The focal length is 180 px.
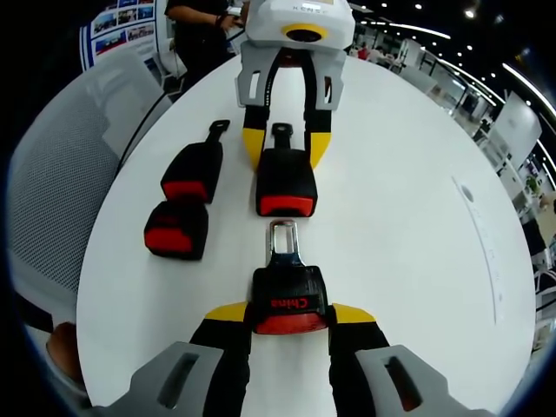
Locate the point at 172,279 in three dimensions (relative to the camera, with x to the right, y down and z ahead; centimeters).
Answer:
(-9.5, 5.5, 13.1)

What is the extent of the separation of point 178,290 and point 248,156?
0.537ft

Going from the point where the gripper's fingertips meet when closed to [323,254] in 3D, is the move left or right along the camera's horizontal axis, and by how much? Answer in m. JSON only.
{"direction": "right", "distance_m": 0.031}

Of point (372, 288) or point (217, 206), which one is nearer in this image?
point (372, 288)

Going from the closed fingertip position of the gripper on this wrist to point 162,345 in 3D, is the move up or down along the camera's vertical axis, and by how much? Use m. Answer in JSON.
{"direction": "down", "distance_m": 0.047}

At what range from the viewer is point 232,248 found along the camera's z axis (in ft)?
0.499

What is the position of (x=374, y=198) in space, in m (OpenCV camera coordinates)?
(0.106, -0.019, 0.195)

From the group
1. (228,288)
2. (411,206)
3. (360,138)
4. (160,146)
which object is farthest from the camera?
(360,138)

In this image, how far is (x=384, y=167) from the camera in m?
0.228

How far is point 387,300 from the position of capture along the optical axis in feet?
0.447

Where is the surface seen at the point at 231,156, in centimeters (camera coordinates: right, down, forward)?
(-6.3, -7.1, 20.9)

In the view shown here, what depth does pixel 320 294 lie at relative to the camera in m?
0.111

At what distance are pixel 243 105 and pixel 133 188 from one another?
17.0cm

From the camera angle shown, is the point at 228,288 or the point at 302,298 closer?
the point at 302,298

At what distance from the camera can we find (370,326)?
0.073 metres

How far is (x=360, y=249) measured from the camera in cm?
16.1

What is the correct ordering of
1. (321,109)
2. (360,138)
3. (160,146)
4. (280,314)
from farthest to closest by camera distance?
(360,138) > (160,146) > (321,109) > (280,314)

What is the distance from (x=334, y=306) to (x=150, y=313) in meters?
0.149

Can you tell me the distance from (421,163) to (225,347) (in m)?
0.363

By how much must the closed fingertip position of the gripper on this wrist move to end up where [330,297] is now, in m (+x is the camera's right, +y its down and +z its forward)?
(0.034, 0.005, 0.011)

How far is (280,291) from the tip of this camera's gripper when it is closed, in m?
0.021

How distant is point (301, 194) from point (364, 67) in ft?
3.635

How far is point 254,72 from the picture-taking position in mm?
129

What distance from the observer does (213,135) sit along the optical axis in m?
0.221

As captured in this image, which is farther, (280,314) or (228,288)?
(228,288)

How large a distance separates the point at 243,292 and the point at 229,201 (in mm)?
88

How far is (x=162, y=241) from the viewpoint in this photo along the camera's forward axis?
0.125 meters
